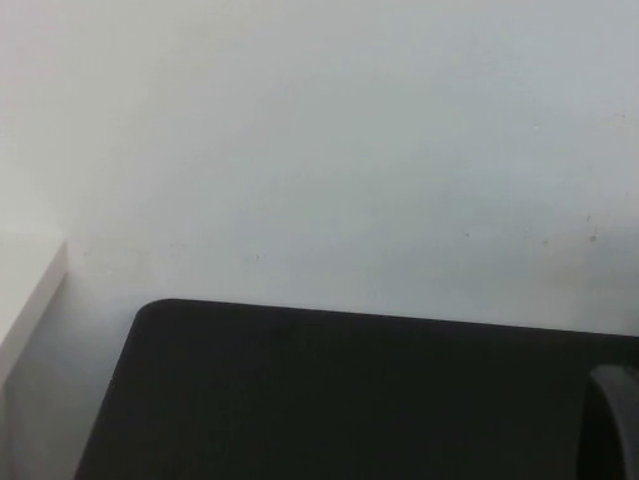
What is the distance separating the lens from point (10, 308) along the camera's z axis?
2.017 ft

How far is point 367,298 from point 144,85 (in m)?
0.278

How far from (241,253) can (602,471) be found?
61.0 cm

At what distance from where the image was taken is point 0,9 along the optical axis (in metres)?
0.601

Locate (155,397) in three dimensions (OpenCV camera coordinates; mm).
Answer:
(-127, 121, 607)

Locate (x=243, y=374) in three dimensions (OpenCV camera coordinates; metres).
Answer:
(-0.062, 0.111, 0.642)

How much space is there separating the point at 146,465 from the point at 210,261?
0.703ft

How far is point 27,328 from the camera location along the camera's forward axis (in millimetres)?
620

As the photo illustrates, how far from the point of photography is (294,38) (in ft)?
2.006

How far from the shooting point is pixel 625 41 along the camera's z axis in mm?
616

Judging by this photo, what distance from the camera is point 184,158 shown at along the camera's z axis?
0.660m

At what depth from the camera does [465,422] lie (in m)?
0.618

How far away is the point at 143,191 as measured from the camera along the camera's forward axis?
0.674 meters

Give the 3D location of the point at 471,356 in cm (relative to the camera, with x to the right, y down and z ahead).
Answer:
(13.8, 10.6, 69.9)

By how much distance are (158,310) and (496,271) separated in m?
0.315

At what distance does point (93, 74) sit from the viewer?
625 millimetres

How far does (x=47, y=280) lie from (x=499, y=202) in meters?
0.397

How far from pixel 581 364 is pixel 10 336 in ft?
1.606
